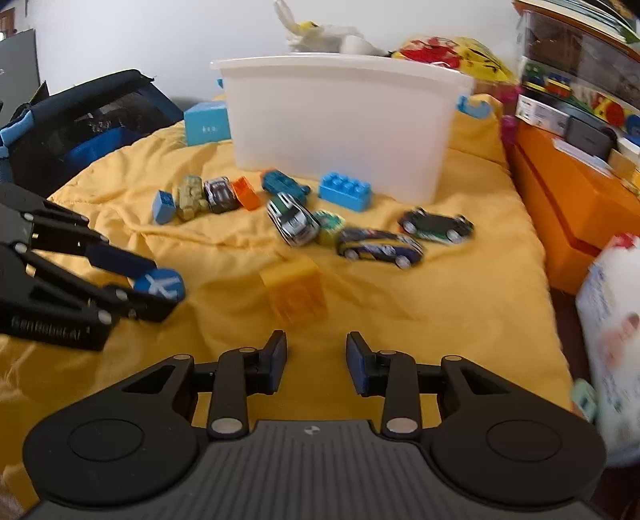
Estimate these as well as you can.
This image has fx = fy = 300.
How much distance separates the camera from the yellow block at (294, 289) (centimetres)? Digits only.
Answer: 16.1
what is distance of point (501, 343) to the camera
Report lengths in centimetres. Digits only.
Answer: 15.2
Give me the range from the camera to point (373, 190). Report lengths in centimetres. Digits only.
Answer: 28.6
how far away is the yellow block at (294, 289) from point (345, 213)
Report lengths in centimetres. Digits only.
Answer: 12.9
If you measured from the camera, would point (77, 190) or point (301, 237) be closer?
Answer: point (301, 237)
